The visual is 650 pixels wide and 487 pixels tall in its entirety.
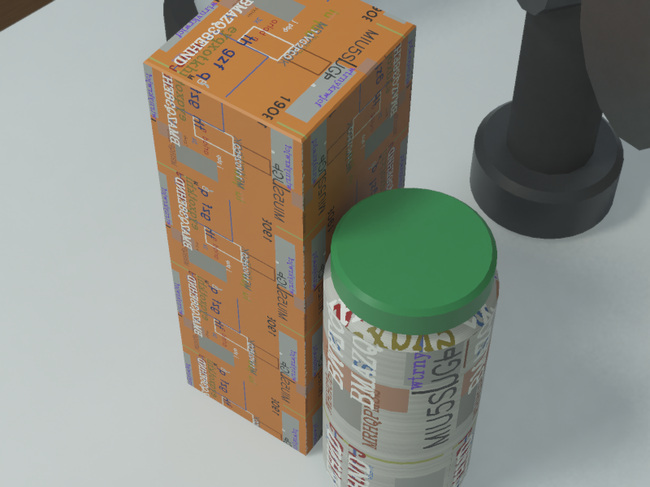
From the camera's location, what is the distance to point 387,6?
0.787 m

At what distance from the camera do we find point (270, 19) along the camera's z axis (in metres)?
0.472

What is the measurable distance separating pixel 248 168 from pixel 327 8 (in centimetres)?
6.6

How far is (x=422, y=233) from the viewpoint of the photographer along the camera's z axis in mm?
480

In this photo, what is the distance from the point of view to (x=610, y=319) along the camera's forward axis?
0.641 m

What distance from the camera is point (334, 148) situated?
45.9cm

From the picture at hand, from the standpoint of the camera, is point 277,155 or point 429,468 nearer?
point 277,155

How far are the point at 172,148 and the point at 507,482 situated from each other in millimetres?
220

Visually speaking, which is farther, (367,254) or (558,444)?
(558,444)

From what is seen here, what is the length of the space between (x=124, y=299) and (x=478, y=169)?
189mm

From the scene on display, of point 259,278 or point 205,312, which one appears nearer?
point 259,278

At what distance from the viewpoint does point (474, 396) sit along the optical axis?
51.9 cm

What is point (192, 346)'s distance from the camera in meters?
0.586

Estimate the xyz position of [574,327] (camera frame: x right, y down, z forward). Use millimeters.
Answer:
(121, 41, 638)

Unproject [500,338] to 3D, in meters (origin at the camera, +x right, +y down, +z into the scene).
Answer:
(0.085, 0.046, 0.633)

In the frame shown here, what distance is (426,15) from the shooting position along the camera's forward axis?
782mm

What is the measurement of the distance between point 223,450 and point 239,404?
0.022 metres

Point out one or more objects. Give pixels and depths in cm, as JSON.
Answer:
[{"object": "jar", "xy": [405, 339], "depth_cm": 47.1}]
